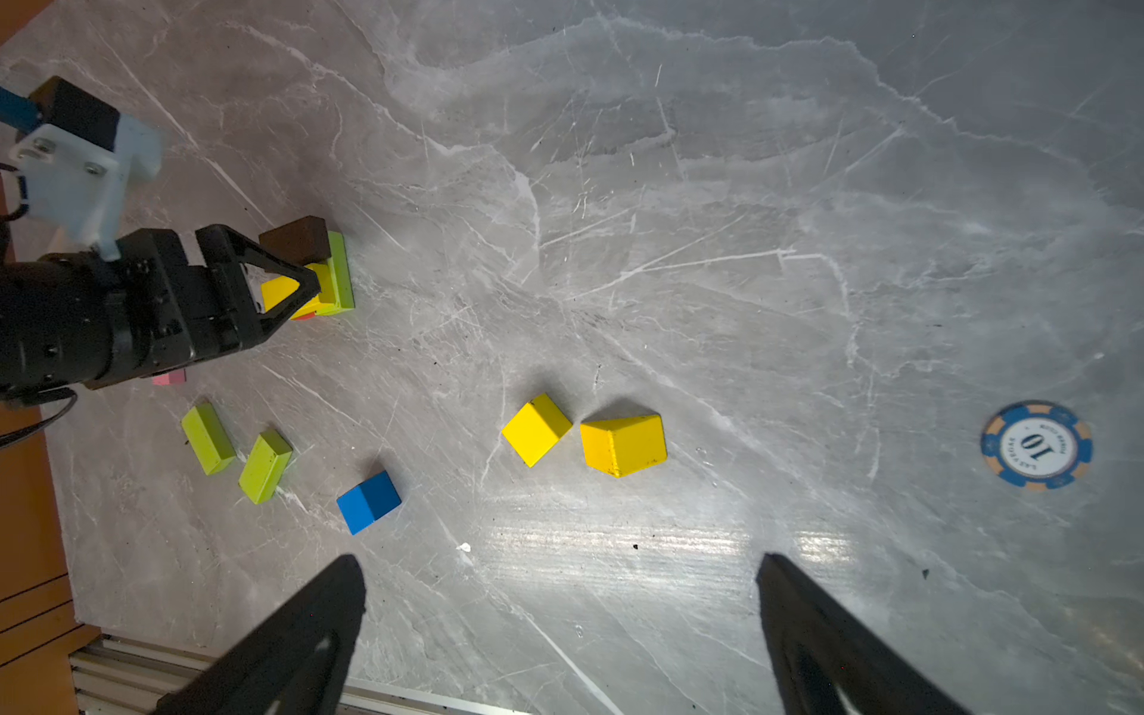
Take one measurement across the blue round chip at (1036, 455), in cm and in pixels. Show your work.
True span ≈ 4.2 cm
Opposite edges: (1036, 400), (1036, 490)
Span in pixels = 490 - 400 = 90 px
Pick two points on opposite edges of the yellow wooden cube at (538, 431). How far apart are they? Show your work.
True span ≈ 3.0 cm
Opposite edges: (519, 412), (553, 446)
Span in pixels = √((553 - 519)² + (446 - 412)²) = 48 px
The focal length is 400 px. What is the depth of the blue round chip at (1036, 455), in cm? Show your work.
Depth = focal length × true span / span in pixels = 400 × 4.2 / 90 = 18.7 cm
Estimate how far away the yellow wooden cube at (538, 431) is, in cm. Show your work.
Depth = focal length × true span / span in pixels = 400 × 3.0 / 48 = 25.0 cm
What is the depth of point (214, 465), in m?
0.39
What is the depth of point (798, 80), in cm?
22.1
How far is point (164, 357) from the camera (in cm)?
21.5
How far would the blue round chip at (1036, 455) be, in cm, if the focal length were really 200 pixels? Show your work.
Depth = focal length × true span / span in pixels = 200 × 4.2 / 90 = 9.3 cm
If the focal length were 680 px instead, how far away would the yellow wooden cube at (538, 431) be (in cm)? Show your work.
Depth = focal length × true span / span in pixels = 680 × 3.0 / 48 = 42.5 cm
